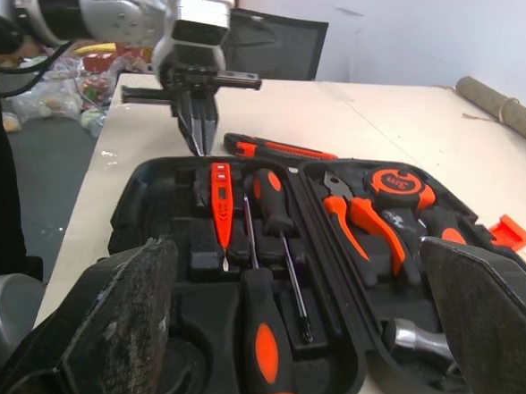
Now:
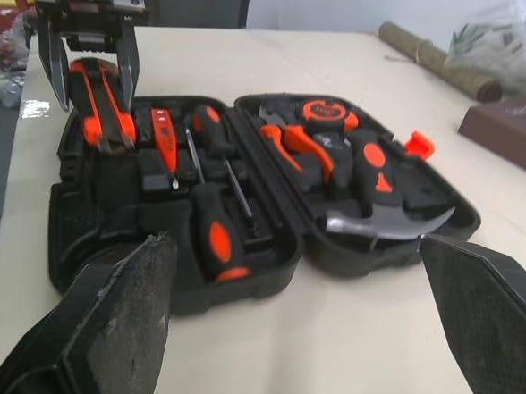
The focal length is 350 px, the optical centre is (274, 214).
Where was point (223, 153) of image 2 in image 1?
[280, 229]
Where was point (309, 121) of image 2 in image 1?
[378, 194]
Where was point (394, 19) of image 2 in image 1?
[475, 75]
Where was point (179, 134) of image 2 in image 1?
[237, 199]
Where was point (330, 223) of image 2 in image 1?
[399, 335]
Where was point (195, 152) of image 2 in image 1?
[251, 224]
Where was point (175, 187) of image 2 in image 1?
[225, 268]
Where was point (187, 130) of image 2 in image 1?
[245, 197]
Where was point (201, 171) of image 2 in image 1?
[255, 249]
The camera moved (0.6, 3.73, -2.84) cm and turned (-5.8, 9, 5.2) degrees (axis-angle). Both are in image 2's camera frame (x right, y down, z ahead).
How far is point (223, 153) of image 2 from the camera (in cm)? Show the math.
In image 1: (280, 229)
Lens distortion: small
Corrected for the turn = (280, 229) rotated by (5.8, -9, -5.2) degrees = (224, 195)
Shift in y = 195 − 153 = 42 px
Pixels from centre = 195 − 214 = -19 px
Depth = (focal length × move down − pixels from centre × move ahead) ÷ shift = (350 × 3.73 − (-19) × (-2.84)) ÷ 42 = (1305.5 − 53.96) ÷ 42 = 1251.54 ÷ 42 = 29.8 cm
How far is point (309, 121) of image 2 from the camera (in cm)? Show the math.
In image 1: (378, 194)
Lens distortion: small
Corrected for the turn = (378, 194) rotated by (5.8, -9, -5.2) degrees = (318, 153)
Shift in y = 153 − 121 = 32 px
Pixels from centre = 153 − 214 = -61 px
Depth = (focal length × move down − pixels from centre × move ahead) ÷ shift = (350 × 3.73 − (-61) × (-2.84)) ÷ 32 = (1305.5 − 173.24) ÷ 32 = 1132.26 ÷ 32 = 35.4 cm
